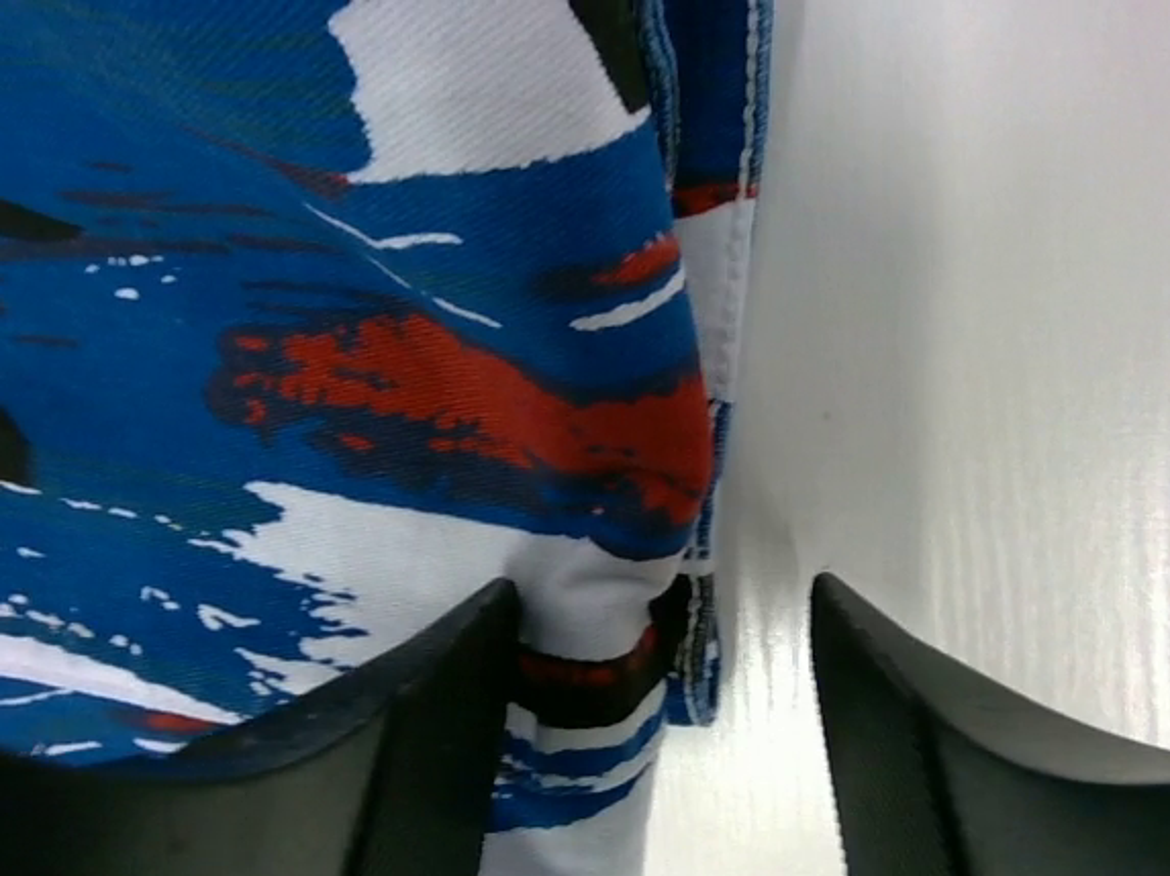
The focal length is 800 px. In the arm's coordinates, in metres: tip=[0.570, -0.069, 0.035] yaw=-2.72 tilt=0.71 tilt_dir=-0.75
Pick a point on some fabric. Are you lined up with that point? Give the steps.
Fabric: at (401, 388)
Spot straight below the gripper: (655, 593)
Offset right in the picture ~ -0.037 m
Offset up in the picture ~ 0.039 m
Picture right, in the arm's axes = (cos(yaw), sin(yaw)) = (cos(-2.72), sin(-2.72)) = (-0.912, -0.409)
Picture up, in the arm's axes = (-sin(yaw), cos(yaw)) = (0.409, -0.912)
Move = offset right * picture right + offset up * picture up = -0.037 * (-0.912, -0.409) + 0.039 * (0.409, -0.912) = (0.050, -0.020) m
Target = tip + move = (0.570, -0.069) + (0.050, -0.020) = (0.620, -0.089) m
Length of the move = sqrt(0.050**2 + (-0.020)**2) = 0.054 m
Lined up (within 0.02 m)? 0.054 >= 0.02, so no
